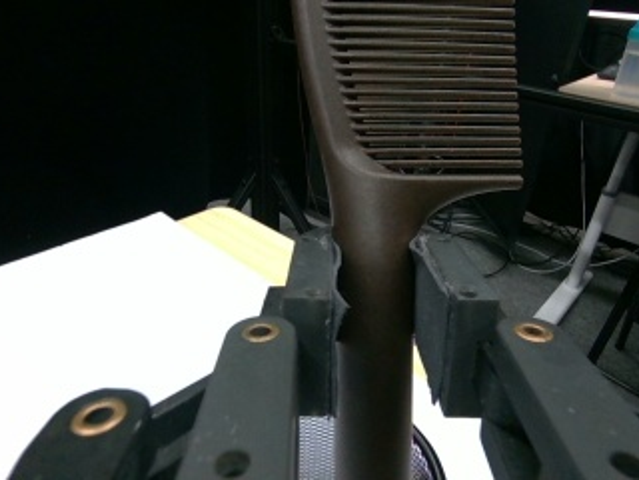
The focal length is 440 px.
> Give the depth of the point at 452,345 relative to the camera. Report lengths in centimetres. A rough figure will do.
Approximately 7 centimetres.
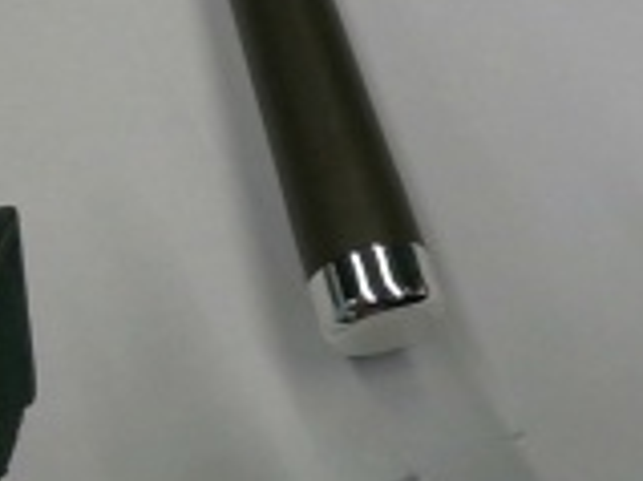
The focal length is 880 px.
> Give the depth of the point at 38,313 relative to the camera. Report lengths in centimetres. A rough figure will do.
Approximately 15 centimetres.
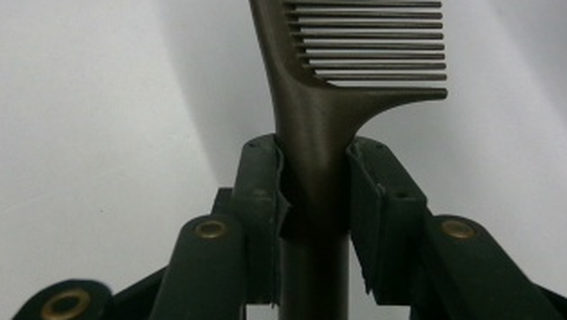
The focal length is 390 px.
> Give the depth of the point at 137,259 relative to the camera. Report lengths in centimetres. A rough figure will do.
Approximately 15 centimetres.
